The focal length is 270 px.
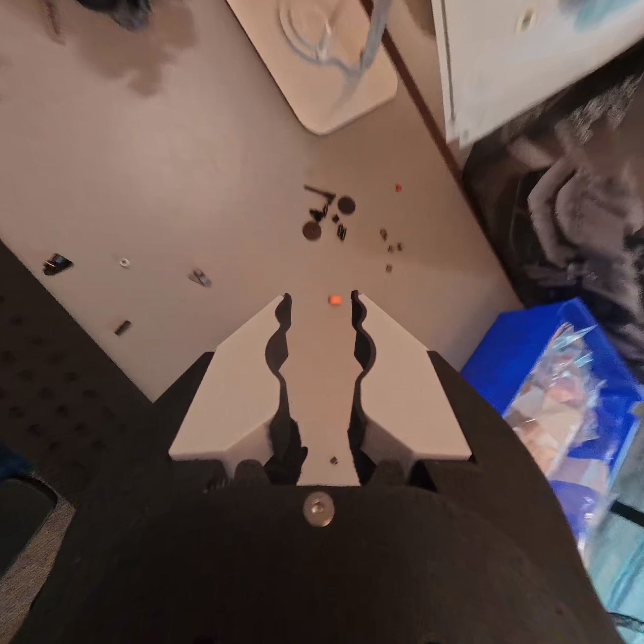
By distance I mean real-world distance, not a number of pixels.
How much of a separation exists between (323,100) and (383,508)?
1.406 feet

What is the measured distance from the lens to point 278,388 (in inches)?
3.11

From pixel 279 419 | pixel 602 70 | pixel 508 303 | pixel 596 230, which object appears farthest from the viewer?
pixel 508 303

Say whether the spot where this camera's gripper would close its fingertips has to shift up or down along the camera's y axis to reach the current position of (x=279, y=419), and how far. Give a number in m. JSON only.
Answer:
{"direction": "down", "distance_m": 0.041}

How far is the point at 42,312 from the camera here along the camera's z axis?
0.24m

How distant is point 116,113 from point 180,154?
2.56 inches

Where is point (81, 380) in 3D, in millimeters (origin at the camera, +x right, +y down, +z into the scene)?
(-218, 53, 245)

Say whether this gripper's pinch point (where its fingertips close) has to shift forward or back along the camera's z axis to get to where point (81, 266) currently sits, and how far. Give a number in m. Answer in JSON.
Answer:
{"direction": "forward", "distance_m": 0.109}

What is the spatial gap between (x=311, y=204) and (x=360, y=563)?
349 millimetres

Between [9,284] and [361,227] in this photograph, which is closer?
[9,284]

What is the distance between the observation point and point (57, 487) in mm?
238

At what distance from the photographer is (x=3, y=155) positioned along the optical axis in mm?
244

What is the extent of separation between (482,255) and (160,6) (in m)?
0.50

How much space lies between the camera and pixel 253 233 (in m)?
0.32

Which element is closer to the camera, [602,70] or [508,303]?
[602,70]

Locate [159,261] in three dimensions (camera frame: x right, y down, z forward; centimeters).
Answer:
(-17.0, -6.4, 28.3)

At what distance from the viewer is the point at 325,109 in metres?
0.34

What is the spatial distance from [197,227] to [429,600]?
33.1cm

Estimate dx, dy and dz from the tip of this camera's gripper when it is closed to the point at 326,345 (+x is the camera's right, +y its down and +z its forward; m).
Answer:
(0.005, 0.045, 0.190)

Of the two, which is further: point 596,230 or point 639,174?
point 596,230

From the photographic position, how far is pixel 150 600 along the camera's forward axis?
0.04m

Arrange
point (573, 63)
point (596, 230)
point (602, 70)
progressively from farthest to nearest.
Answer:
point (596, 230) > point (602, 70) > point (573, 63)

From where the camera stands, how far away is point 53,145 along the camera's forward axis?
0.26 meters

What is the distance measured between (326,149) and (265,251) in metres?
0.16

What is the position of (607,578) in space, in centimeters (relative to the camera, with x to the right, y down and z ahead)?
(174.7, 156.7, 165.3)

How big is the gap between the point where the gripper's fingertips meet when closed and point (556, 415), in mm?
324

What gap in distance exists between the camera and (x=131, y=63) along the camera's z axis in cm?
27.7
